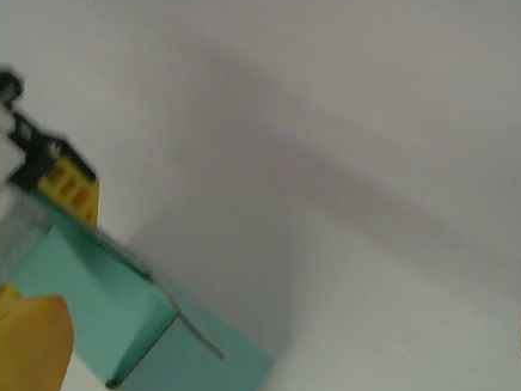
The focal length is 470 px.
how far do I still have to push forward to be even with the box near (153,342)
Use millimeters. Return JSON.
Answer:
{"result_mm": 60}
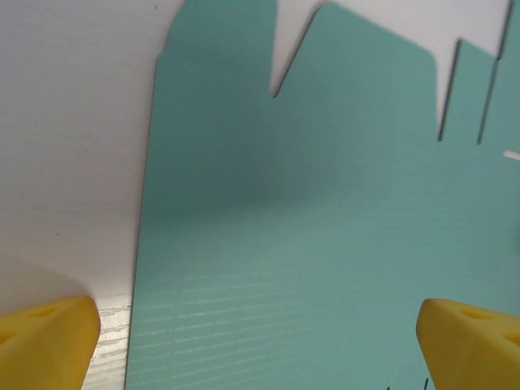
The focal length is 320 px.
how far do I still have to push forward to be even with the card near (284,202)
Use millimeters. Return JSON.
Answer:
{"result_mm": 43}
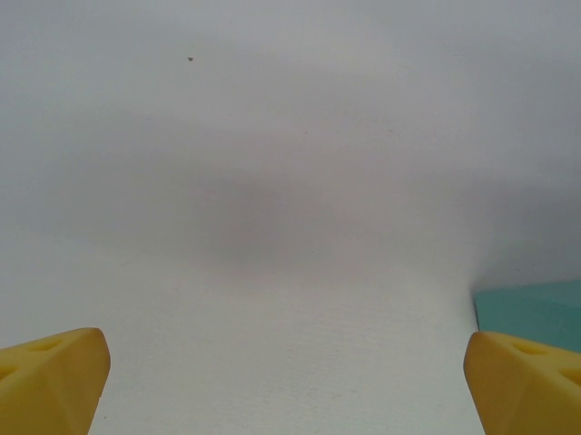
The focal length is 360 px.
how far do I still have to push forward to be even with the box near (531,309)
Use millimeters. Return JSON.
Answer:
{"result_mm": 149}
